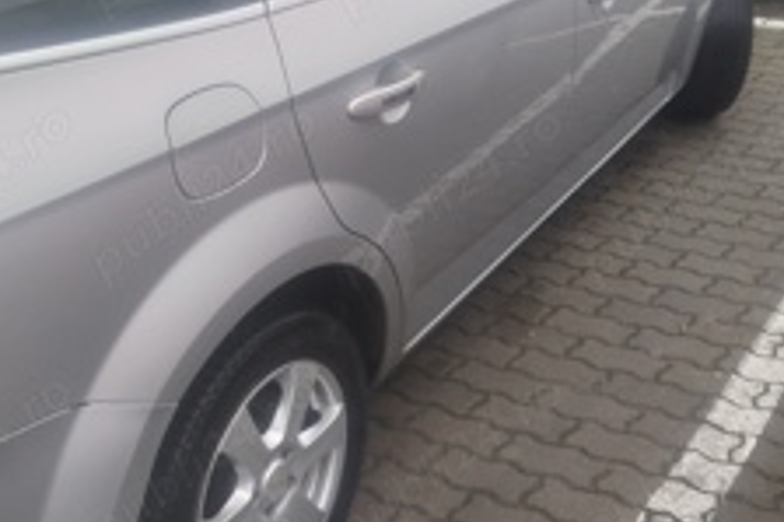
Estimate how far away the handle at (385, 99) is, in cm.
170.6
